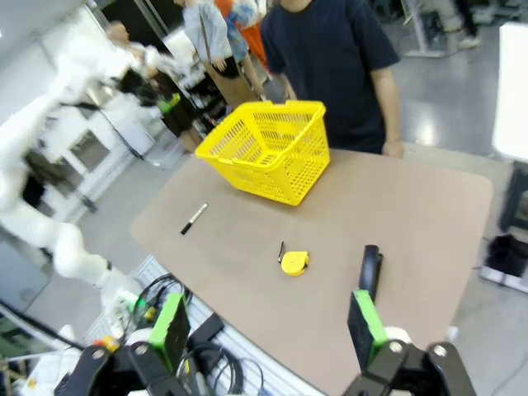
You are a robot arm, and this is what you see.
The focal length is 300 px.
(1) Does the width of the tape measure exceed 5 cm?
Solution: yes
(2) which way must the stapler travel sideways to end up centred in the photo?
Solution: left
